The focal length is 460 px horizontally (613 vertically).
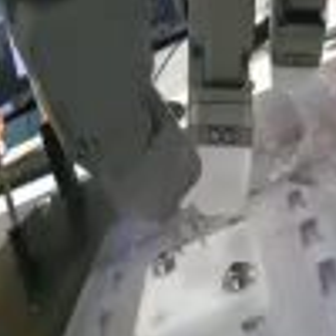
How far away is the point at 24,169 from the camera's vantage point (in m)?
0.89

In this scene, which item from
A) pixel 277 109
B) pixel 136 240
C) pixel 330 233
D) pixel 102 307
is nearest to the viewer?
pixel 330 233

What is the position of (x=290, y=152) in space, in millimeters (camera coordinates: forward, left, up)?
(219, -59, 5)

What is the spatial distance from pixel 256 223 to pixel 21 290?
101 millimetres

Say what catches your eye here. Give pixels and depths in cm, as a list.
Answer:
- white block [210,290]: 13.6 cm

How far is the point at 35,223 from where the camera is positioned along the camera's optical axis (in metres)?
0.29

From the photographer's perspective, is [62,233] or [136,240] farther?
[62,233]

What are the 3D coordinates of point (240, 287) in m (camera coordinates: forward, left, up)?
(0.130, -0.020, -0.025)

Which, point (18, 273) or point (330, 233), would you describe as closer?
point (330, 233)

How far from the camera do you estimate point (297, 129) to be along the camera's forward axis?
24.4cm

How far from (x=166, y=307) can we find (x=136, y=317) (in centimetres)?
2.2

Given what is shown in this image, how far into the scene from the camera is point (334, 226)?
5.81 inches

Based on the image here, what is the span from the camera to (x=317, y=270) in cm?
13.3

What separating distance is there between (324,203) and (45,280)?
115mm

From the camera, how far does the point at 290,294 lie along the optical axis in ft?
0.43

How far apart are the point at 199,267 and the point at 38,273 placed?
0.09 m

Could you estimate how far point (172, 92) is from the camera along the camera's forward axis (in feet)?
3.22

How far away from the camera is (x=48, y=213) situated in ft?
0.96
